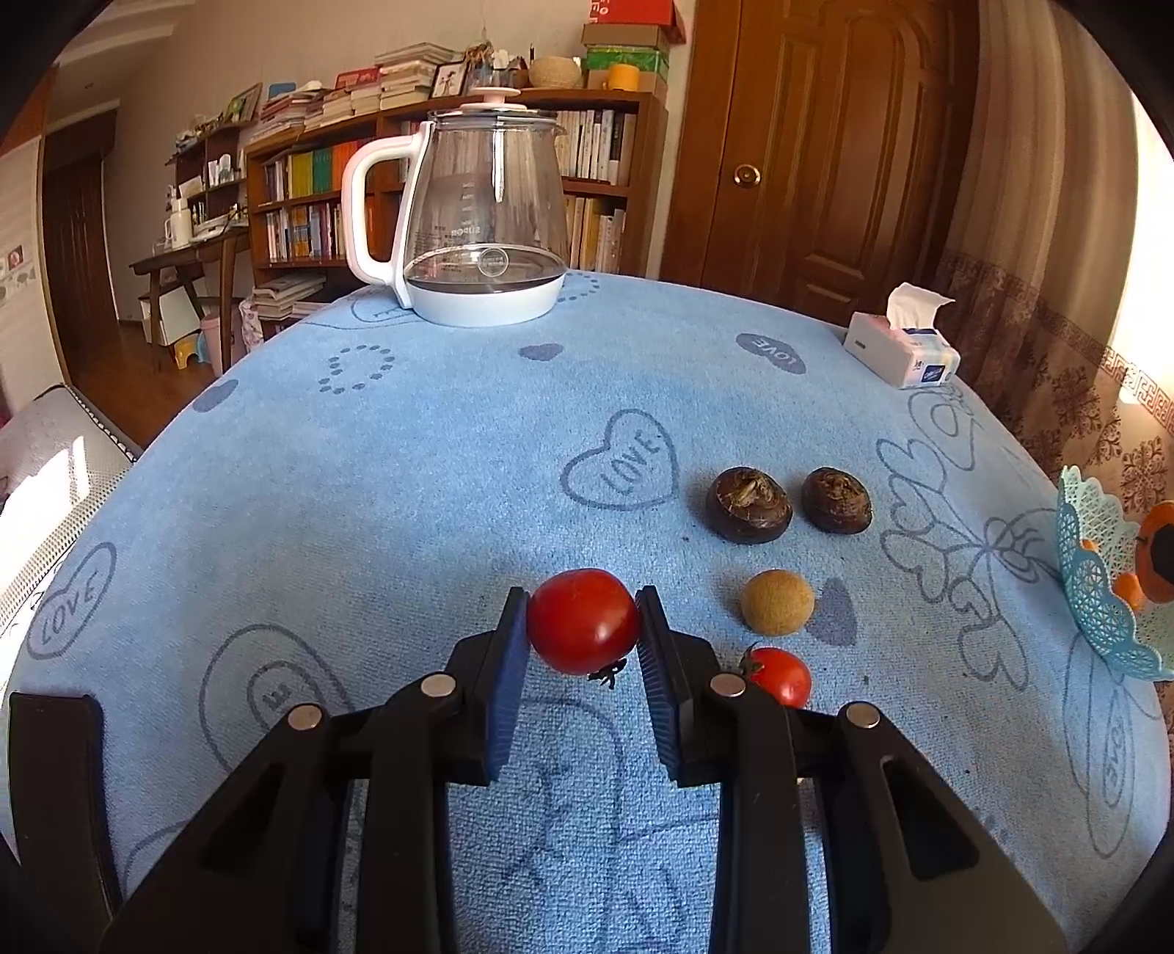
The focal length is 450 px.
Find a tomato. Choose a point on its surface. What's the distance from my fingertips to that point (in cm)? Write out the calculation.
Where the fingertips would meet: at (582, 601), depth ≈ 13.1 cm
Tomato: at (584, 621), depth ≈ 10.7 cm
Forward = object depth − fingertip depth = 10.7 − 13.1 = -2.4 cm
Right of the fingertips ≈ 0.1 cm
Down from the fingertips ≈ -0.1 cm
Straight-line distance = √(forward² + right² + down²) = √((-2.4)² + 0.1² + (-0.1)²) = 2.4 cm
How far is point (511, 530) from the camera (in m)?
0.190
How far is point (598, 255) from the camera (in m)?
1.098
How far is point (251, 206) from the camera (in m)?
1.234
